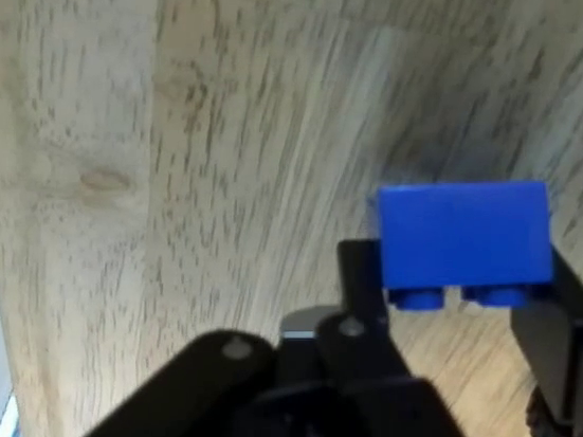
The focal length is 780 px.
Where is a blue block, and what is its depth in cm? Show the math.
Position in the image: (461, 230)
Edges: (381, 249), (550, 242)
Span in pixels = √((550 - 381)² + (249 - 242)²) = 169 px
Actual span ≈ 3.2 cm
Distance = focal length × actual span / span in pixels = 780 × 3.2 / 169 = 14.8 cm
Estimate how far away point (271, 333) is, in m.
0.23
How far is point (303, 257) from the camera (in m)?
0.20
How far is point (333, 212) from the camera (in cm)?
18.6
